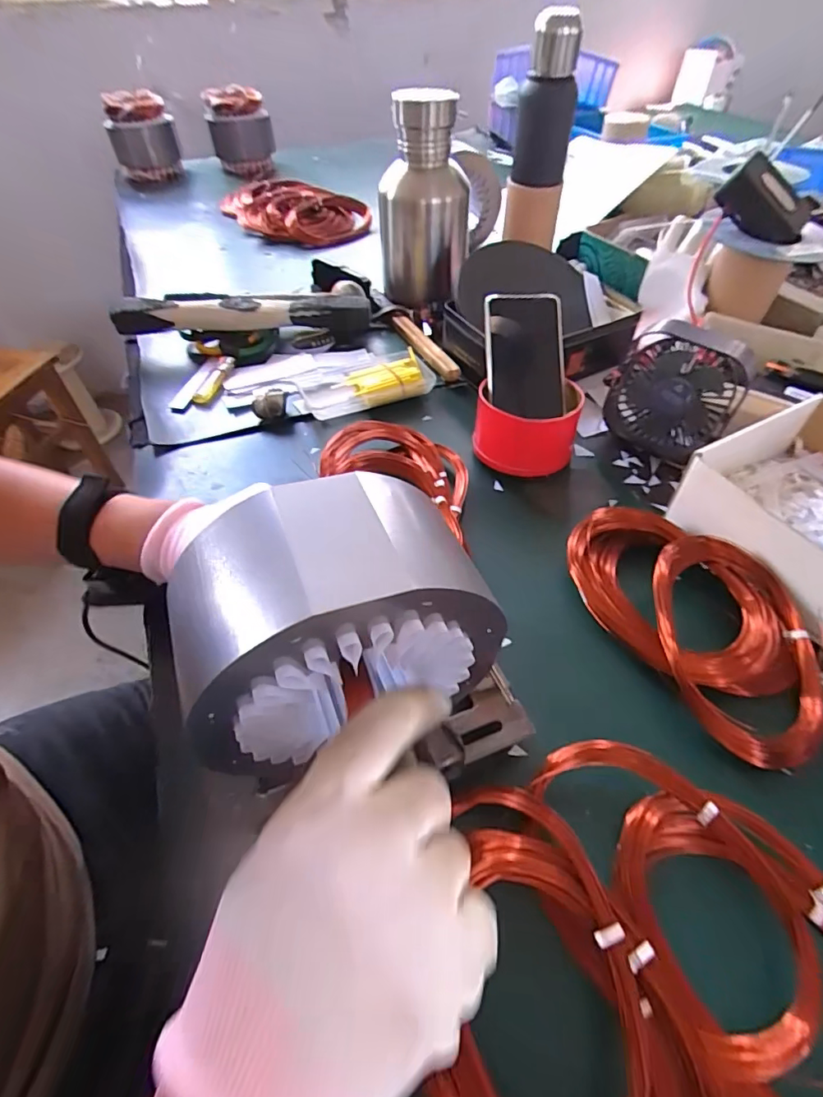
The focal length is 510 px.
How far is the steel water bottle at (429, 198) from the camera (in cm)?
65.4
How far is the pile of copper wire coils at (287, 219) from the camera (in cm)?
97.9
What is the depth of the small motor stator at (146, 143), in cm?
117.6
